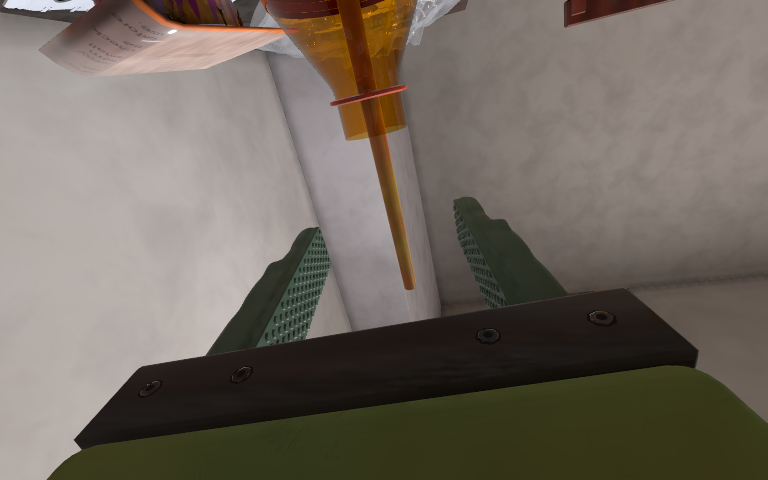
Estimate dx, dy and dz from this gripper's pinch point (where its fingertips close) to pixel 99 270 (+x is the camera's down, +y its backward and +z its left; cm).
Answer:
(5.0, -34.2, 43.4)

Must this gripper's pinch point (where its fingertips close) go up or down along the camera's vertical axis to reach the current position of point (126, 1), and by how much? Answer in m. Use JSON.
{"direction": "up", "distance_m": 0.097}

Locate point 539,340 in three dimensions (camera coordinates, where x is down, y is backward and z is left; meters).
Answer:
(0.018, -0.063, -0.028)

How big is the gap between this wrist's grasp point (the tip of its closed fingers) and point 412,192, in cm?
192.0

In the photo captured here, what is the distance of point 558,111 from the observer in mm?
2135

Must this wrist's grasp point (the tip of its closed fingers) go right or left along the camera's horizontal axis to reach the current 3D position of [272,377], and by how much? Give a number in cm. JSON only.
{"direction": "left", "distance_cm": 2.5}

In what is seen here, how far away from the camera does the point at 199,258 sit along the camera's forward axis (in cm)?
72.8

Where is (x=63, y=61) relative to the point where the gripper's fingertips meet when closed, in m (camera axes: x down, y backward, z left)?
(-0.097, -0.010, 0.183)

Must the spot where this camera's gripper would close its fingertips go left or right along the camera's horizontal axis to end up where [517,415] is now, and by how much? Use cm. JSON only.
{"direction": "right", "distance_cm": 1.6}

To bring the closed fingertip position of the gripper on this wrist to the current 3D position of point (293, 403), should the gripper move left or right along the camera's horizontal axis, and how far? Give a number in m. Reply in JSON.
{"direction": "left", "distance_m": 0.019}

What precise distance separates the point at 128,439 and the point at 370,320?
4.850 feet

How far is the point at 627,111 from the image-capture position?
81.87 inches

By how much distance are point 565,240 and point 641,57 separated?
1160 mm

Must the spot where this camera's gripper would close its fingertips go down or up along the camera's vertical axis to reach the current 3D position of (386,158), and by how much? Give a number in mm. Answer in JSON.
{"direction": "up", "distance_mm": 38}

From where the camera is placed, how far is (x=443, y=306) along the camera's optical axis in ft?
9.273

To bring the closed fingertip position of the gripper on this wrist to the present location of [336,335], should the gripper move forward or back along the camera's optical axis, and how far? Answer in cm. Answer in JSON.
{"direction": "back", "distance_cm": 10.9}

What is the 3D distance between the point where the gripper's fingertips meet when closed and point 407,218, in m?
1.573

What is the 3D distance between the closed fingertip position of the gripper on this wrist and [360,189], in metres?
1.099

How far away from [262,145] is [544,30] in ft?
5.990

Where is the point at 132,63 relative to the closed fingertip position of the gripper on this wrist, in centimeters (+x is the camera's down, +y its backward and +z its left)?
(-10.0, -1.8, 15.0)
